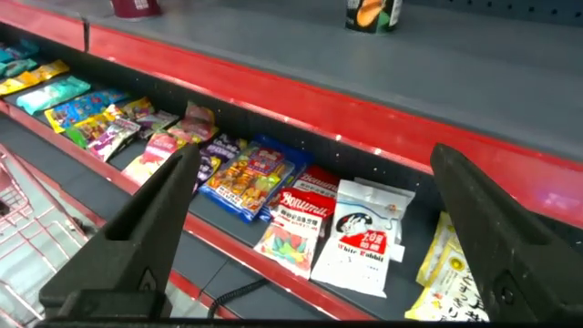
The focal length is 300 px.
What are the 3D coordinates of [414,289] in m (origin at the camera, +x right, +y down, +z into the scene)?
(0.225, 0.230, 0.560)

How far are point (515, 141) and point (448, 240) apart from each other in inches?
17.97

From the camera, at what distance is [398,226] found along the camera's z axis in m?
0.63

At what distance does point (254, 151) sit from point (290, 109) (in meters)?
0.49

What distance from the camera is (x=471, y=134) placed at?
0.23 m

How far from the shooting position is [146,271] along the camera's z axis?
8.1cm

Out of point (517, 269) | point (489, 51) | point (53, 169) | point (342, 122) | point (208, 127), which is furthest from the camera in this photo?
point (53, 169)

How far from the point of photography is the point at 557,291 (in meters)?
0.07

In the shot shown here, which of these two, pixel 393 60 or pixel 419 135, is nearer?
pixel 419 135

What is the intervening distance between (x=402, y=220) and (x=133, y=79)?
96.6 cm

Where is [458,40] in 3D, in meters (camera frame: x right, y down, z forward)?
(0.200, -0.152, 0.363)

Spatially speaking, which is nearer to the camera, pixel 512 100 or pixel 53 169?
pixel 512 100

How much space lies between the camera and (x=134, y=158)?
2.730 ft

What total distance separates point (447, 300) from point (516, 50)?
1.342 feet

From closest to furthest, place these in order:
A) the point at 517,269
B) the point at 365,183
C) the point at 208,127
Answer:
1. the point at 517,269
2. the point at 365,183
3. the point at 208,127

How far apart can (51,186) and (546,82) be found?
5.456 feet

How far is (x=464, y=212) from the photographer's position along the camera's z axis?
103 mm

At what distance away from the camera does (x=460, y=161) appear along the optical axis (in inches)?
4.41

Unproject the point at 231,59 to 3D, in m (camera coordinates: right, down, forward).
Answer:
(-0.065, -0.113, 0.317)

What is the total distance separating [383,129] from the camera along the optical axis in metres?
0.26

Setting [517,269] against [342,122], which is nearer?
[517,269]

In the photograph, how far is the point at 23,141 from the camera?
4.917 feet

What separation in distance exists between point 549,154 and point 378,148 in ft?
0.38
